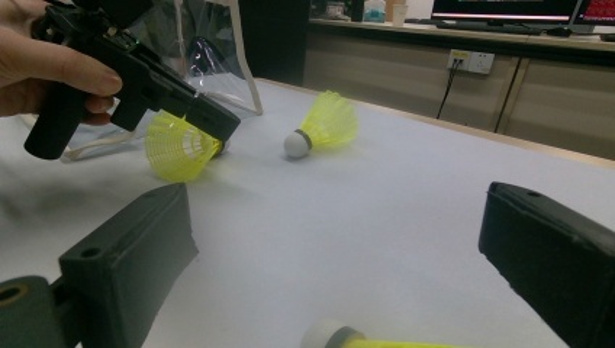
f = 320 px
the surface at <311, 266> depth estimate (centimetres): 19.4
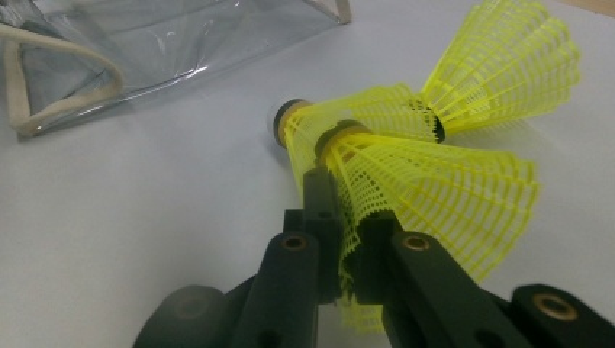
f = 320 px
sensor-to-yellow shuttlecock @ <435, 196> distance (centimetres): 11.8
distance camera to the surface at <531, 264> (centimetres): 12.0
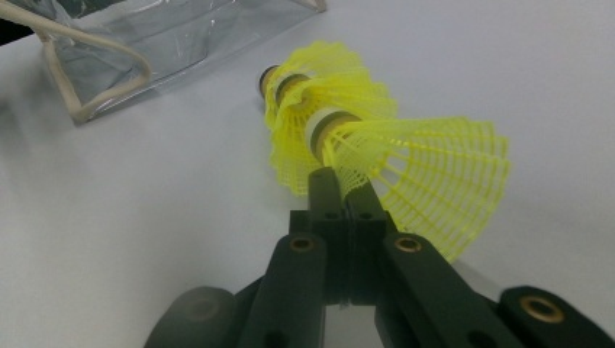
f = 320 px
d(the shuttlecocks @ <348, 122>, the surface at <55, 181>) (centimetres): 21.0
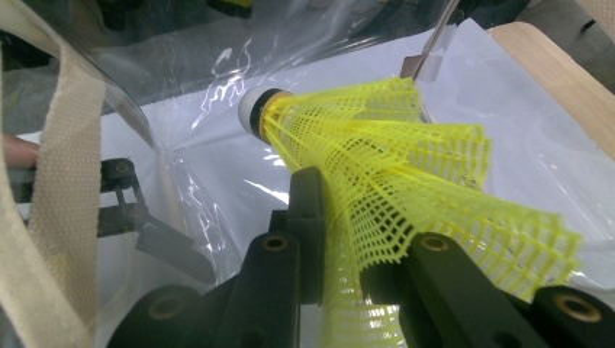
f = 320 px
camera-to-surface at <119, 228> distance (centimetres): 14.4
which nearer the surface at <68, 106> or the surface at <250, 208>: surface at <68, 106>
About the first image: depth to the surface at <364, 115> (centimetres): 46.0
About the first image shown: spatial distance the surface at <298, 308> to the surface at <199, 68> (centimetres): 32.2
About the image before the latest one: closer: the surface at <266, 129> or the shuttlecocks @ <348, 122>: shuttlecocks @ <348, 122>
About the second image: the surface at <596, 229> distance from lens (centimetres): 12.7
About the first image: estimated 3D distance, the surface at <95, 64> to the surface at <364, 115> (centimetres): 34.3
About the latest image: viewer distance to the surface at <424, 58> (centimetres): 26.7
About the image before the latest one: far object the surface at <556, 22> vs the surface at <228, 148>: surface at <556, 22>
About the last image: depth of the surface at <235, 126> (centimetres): 29.2
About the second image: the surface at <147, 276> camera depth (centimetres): 13.1
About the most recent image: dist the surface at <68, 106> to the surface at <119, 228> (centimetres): 6.1
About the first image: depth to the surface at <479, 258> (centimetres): 20.4
